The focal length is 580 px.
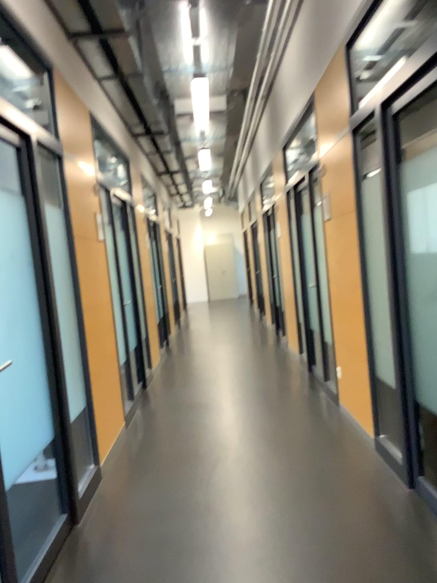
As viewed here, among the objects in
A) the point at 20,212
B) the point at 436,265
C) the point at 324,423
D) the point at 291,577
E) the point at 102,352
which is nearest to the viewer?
the point at 291,577

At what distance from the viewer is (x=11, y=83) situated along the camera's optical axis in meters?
2.74

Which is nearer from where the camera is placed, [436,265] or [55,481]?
[436,265]

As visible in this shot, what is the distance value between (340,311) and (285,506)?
5.69ft

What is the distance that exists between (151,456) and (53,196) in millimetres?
1916

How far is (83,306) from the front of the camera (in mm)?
3829

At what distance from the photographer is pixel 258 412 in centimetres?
487

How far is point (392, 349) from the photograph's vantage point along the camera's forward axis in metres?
3.20

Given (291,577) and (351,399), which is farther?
(351,399)

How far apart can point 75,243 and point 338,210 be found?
186 cm

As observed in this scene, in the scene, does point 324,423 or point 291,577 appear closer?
point 291,577

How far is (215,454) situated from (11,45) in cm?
275

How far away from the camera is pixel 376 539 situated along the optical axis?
2.61 meters

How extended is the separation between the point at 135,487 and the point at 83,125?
2.63 metres

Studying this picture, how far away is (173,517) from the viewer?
9.99 ft

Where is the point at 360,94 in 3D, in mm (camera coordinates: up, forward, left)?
(1346, 3990, -971)

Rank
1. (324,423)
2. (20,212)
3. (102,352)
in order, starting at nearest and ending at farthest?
(20,212) → (102,352) → (324,423)

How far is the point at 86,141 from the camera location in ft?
14.4

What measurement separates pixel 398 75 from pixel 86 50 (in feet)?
9.71

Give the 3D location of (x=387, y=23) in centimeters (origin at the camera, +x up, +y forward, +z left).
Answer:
(183, 399, -116)

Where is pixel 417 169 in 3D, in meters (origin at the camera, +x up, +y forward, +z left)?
(0.56, 2.65, -0.91)

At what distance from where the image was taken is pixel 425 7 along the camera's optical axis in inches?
157

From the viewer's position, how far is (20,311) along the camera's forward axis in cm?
297
